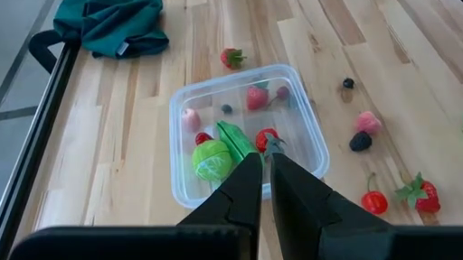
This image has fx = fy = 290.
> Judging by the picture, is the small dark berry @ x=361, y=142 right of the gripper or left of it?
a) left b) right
b
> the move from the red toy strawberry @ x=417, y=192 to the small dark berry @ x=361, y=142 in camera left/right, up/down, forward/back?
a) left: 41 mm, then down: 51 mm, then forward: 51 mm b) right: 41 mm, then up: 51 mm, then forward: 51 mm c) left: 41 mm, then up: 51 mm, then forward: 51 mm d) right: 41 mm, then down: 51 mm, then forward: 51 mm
c
